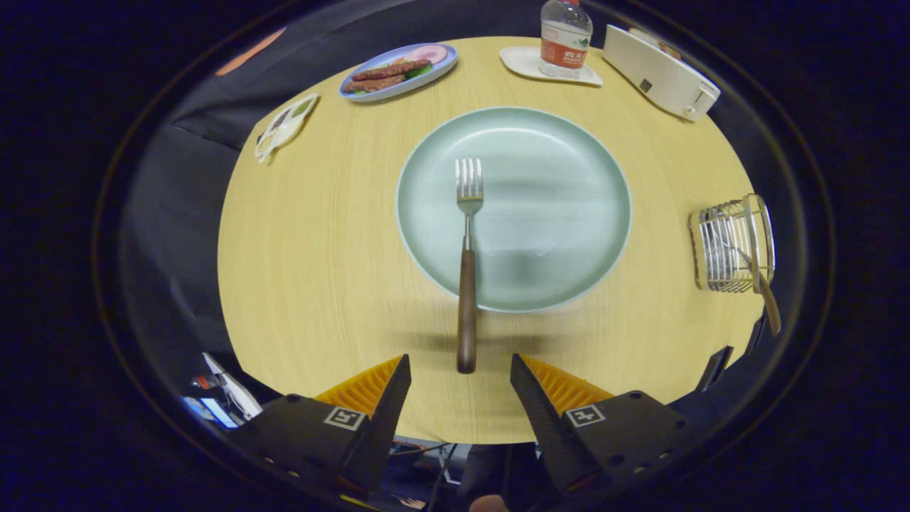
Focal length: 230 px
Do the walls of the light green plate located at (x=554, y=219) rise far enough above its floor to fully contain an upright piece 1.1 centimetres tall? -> Yes
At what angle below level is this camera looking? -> 77°
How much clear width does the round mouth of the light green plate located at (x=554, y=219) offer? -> 20.6 centimetres
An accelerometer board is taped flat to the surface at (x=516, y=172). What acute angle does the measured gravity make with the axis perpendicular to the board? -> 2°
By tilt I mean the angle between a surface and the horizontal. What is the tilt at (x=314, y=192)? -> 0°
